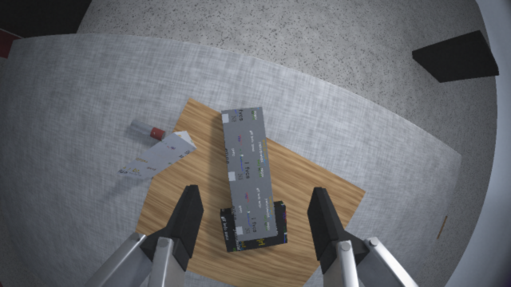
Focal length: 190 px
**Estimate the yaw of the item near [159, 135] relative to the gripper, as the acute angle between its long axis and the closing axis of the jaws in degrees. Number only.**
20

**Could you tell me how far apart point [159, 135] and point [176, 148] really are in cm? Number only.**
3.6

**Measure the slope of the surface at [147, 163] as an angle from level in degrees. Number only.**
66

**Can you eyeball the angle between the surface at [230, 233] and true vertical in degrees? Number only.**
90

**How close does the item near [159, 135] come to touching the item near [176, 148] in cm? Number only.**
0.6

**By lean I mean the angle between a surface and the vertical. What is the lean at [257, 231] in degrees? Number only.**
81

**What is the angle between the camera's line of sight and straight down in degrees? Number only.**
9

